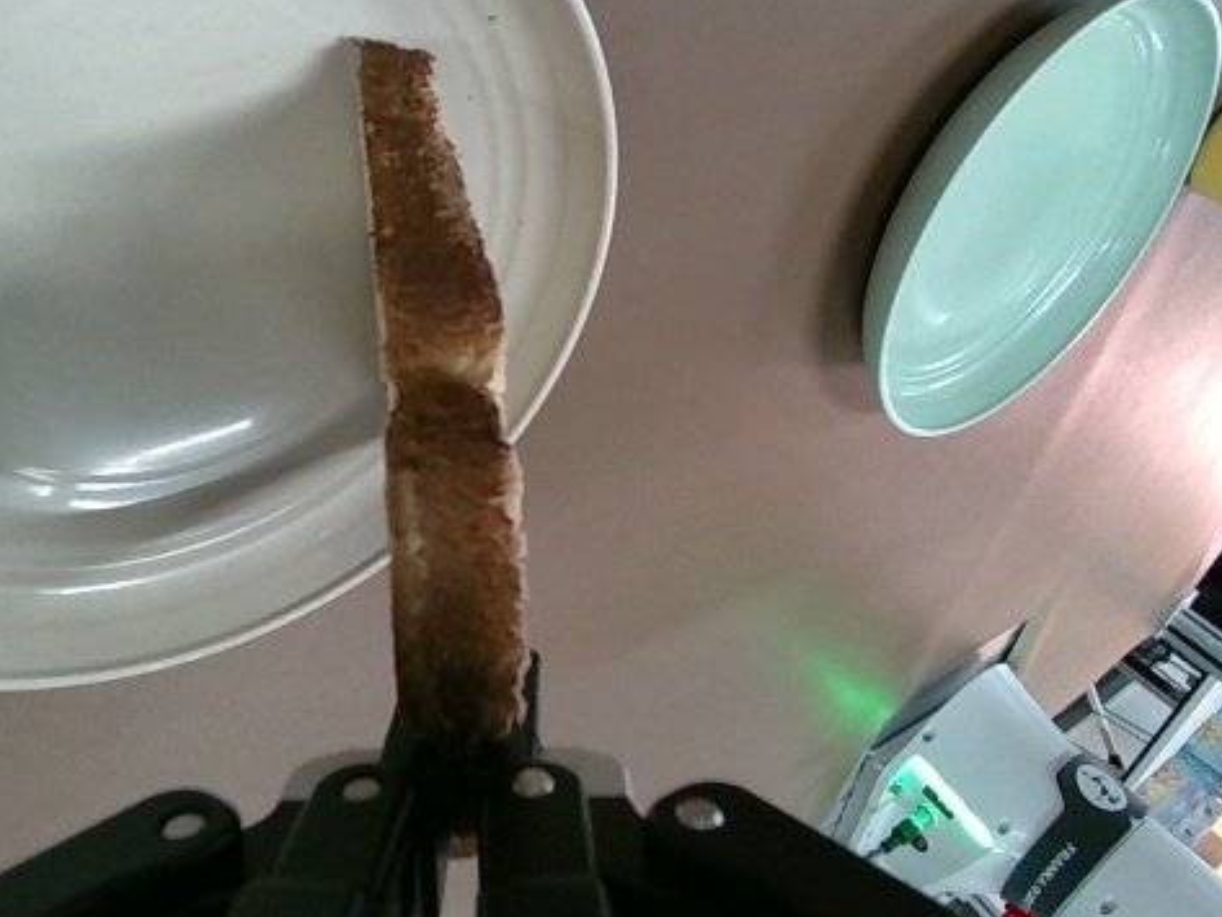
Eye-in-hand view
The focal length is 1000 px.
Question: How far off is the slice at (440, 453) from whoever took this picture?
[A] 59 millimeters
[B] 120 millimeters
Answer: B

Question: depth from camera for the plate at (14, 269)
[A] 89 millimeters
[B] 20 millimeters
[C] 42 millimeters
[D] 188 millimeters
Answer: D

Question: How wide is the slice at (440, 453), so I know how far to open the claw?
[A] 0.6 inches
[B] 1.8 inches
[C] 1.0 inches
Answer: A

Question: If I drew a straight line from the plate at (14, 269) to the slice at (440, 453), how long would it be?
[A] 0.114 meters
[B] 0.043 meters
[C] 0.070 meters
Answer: A

